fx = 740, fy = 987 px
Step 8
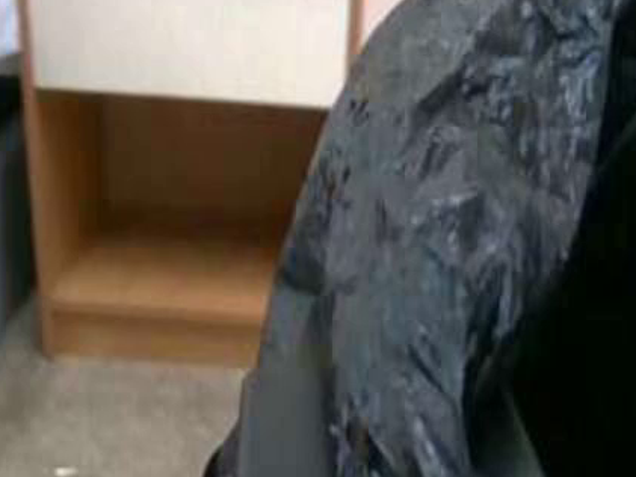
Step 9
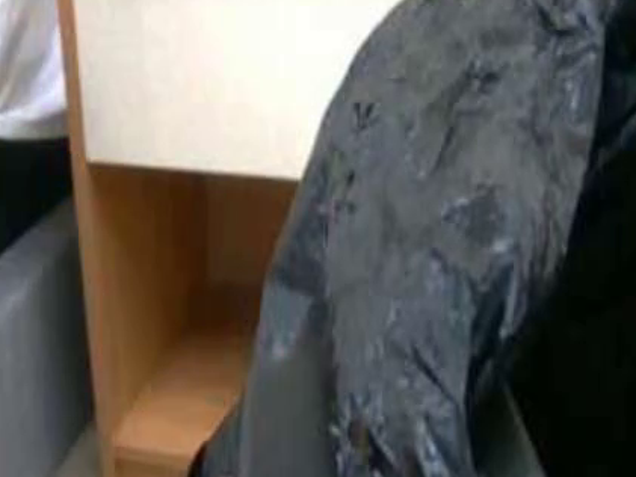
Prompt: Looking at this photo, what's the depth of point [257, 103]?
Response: Around 56.5 cm.

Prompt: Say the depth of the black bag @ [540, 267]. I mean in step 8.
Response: Around 11.6 cm.

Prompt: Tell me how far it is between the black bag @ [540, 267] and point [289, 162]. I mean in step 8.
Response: Around 111.3 cm.

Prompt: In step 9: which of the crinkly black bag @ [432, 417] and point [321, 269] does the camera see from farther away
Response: Point [321, 269].

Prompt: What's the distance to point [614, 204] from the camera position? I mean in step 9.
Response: Around 17.4 cm.

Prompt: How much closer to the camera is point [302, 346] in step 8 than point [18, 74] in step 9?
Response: 50.3 cm.

